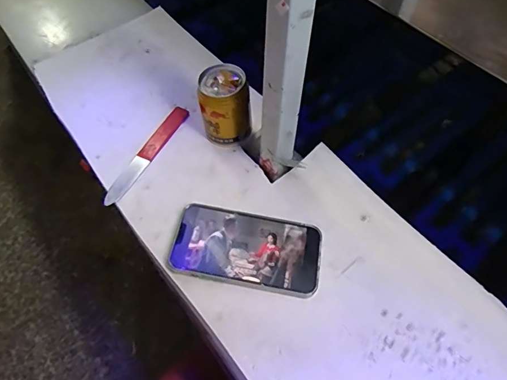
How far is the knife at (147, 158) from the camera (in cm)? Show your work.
Opposite edges: (183, 108), (105, 206)
True size across the line of sight ≈ 16.6 cm
Apparent size = √((183 - 105)² + (206 - 108)²) = 125 px
Focal length ≈ 420 px
Distance from the camera = focal length · true size / apparent size = 420 · 16.6 / 125 = 55.8 cm
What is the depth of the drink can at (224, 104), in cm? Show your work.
Opposite edges: (221, 63), (227, 144)
True size across the line of sight ≈ 10.6 cm
Apparent size = √((227 - 221)² + (144 - 63)²) = 81 px
Distance from the camera = focal length · true size / apparent size = 420 · 10.6 / 81 = 55.0 cm
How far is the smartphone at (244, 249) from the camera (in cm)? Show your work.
Opposite edges: (175, 234), (319, 264)
True size across the line of sight ≈ 16.5 cm
Apparent size = √((319 - 175)² + (264 - 234)²) = 147 px
Distance from the camera = focal length · true size / apparent size = 420 · 16.5 / 147 = 47.1 cm
